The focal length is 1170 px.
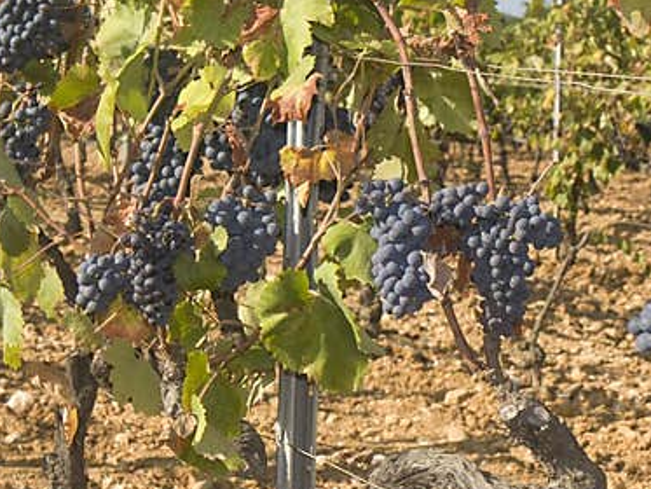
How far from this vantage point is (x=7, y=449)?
446 centimetres

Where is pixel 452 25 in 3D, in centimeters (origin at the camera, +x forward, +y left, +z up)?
(207, -22, 38)

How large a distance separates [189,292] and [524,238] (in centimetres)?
71

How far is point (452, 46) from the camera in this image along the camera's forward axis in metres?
2.10

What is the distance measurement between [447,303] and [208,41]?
2.02 feet

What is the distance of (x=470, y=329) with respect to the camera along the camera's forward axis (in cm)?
568

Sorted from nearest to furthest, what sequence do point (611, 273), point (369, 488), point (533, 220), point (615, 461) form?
point (533, 220) → point (369, 488) → point (615, 461) → point (611, 273)

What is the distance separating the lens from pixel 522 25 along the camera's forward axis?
9703 mm

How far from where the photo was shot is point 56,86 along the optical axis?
2.56 metres

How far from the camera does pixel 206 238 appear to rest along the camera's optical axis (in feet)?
7.62

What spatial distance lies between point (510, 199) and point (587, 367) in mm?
3658

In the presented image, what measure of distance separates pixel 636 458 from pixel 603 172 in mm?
2858

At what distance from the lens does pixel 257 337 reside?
213cm

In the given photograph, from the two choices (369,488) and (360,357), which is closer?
(360,357)

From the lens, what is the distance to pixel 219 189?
2594 mm

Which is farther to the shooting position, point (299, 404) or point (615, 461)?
point (615, 461)

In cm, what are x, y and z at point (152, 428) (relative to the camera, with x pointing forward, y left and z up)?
(467, 69, -73)

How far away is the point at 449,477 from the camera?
82.1 inches

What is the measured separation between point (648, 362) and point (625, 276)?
1445 mm

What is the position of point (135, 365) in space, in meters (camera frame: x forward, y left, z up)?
(2.44, 0.39, -0.25)

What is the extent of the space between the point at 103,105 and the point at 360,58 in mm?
525

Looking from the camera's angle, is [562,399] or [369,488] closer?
[369,488]

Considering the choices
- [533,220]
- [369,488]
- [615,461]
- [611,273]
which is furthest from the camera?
[611,273]
